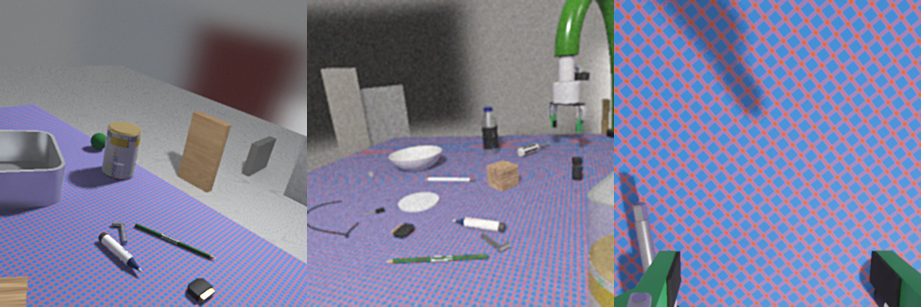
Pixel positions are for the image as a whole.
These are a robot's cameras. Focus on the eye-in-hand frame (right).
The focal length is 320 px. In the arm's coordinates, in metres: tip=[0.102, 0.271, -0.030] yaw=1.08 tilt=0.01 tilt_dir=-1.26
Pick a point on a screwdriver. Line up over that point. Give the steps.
Screwdriver: pixel (644, 235)
Going straight down, the gripper lands at: (761, 211)
Offset right in the picture ~ -0.074 m
Offset up in the picture ~ -0.009 m
Picture right, in the arm's axes = (cos(yaw), sin(yaw)) = (cos(1.08), sin(1.08)) = (0.471, 0.882)
Picture up, in the arm's axes = (-sin(yaw), cos(yaw)) = (-0.882, 0.471)
Move = offset right * picture right + offset up * picture up = -0.074 * (0.471, 0.882) + (-0.009) * (-0.882, 0.471) = (-0.027, -0.070) m
Target = tip + move = (0.102, 0.271) + (-0.027, -0.070) = (0.075, 0.201) m
Length of the move = sqrt((-0.027)**2 + (-0.070)**2) = 0.075 m
Lined up to begin with (within 0.02 m)? 0.075 >= 0.02, so no
